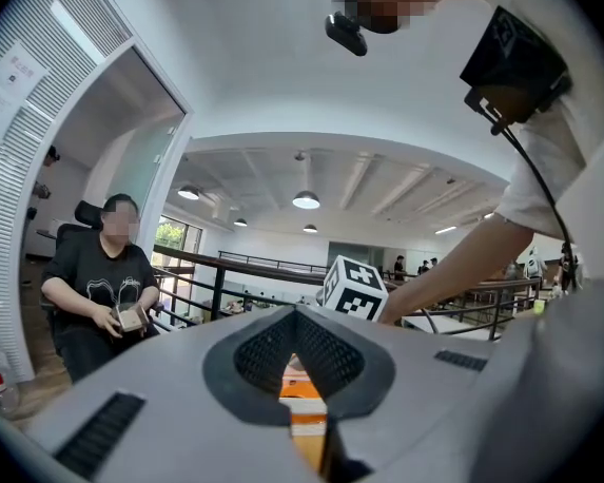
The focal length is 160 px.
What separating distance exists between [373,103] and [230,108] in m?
1.306

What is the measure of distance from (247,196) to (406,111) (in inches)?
177.62

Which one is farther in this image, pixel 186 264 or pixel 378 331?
pixel 186 264

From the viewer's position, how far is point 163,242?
3522 mm

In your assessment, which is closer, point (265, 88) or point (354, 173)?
point (265, 88)

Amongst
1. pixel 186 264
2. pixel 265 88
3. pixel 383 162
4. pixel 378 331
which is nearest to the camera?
pixel 378 331

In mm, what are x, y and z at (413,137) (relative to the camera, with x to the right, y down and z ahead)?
(892, -793, 963)

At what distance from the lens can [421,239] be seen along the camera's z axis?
491.6 centimetres

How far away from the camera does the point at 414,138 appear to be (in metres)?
0.962

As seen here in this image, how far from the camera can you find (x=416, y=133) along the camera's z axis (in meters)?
0.965

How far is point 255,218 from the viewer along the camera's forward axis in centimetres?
531.4

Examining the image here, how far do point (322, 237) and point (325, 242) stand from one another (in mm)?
172

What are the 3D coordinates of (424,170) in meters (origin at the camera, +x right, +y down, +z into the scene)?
(2.628, -1.460, 2.751)

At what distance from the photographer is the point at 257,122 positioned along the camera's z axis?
3.531 feet

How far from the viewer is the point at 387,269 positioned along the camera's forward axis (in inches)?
198.44

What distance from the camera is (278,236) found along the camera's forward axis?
526.5cm

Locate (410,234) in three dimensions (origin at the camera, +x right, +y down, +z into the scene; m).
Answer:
(3.756, -0.188, 4.965)

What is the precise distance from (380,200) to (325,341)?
503.5 cm

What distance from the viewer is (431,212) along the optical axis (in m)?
4.386

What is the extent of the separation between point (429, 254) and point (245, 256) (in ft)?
21.161

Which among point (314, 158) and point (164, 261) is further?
point (164, 261)

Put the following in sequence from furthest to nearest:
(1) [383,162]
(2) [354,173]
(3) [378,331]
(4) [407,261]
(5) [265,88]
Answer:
(4) [407,261] → (2) [354,173] → (1) [383,162] → (5) [265,88] → (3) [378,331]

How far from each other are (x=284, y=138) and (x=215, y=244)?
4.993 meters
